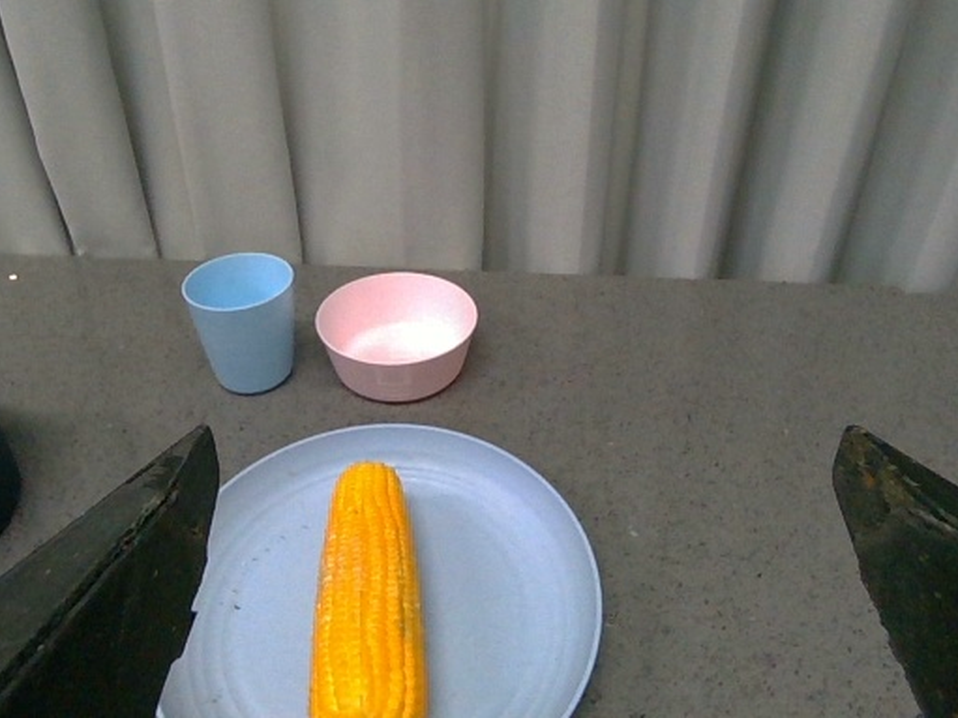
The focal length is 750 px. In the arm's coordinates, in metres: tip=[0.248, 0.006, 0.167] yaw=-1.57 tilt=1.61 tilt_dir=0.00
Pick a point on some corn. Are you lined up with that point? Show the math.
Corn: pixel (366, 653)
Where the gripper would land, going straight down: below the image
Gap right in the image ≈ -0.050 m
Gap up in the image ≈ 0.129 m
Image right, in the arm's axes = (cos(yaw), sin(yaw)) = (cos(-1.57), sin(-1.57)) = (0.001, -1.000)
Image up, in the arm's axes = (-sin(yaw), cos(yaw)) = (1.000, 0.001)
Move = gap right × image right + gap up × image up = -0.050 × (0.001, -1.000) + 0.129 × (1.000, 0.001) = (0.129, 0.050) m
Goal = tip + move = (0.248, 0.006) + (0.129, 0.050) = (0.377, 0.056) m
Distance to move = √(0.129² + 0.050²) = 0.138 m
Lined up (within 0.02 m)? 0.138 ≥ 0.02, so no
